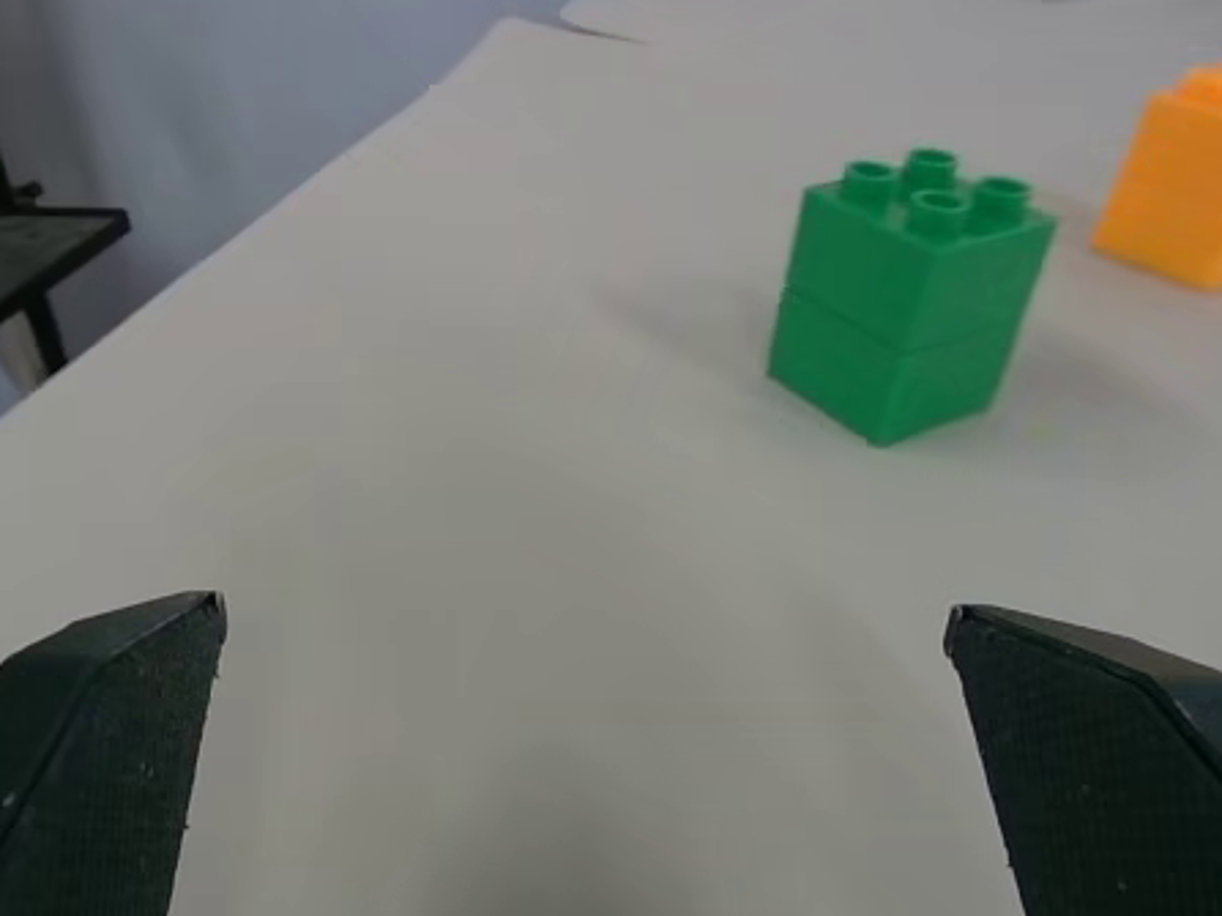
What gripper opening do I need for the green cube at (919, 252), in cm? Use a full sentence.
To grasp the green cube at (919, 252), the gripper must open about 4.3 centimetres.

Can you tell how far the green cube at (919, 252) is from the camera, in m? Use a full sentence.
The green cube at (919, 252) sits 0.182 metres from the camera.

